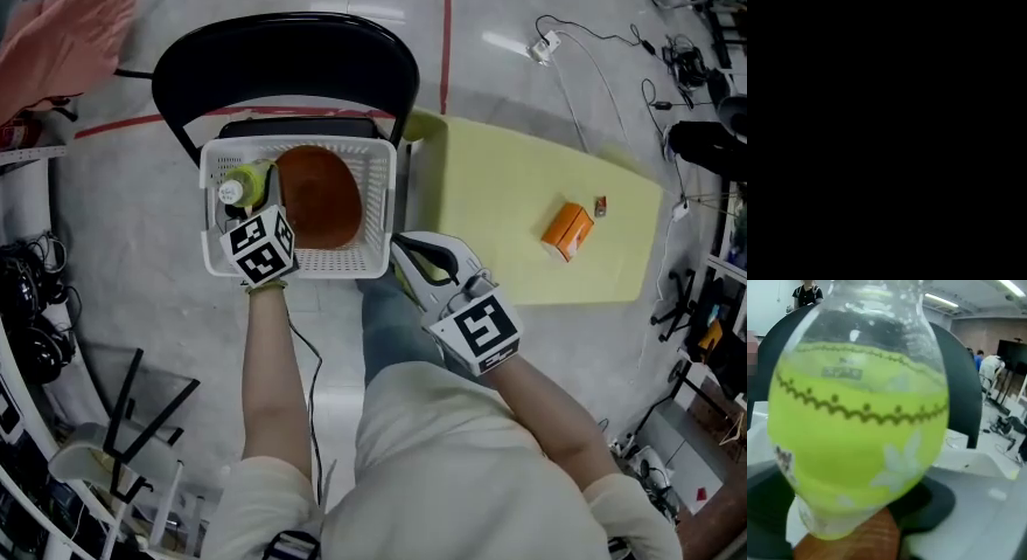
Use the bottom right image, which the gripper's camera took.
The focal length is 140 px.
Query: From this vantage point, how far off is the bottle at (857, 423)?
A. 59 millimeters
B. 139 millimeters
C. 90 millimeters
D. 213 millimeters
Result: A
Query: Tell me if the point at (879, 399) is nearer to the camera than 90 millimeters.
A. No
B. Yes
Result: B
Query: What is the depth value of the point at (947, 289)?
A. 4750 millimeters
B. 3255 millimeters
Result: B
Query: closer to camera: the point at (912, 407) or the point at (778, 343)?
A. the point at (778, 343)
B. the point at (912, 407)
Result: B
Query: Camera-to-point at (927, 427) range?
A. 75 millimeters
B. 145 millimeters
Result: A
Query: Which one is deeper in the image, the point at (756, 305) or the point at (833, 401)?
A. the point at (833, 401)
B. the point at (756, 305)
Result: B
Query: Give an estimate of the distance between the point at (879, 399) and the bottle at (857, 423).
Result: 15 millimeters
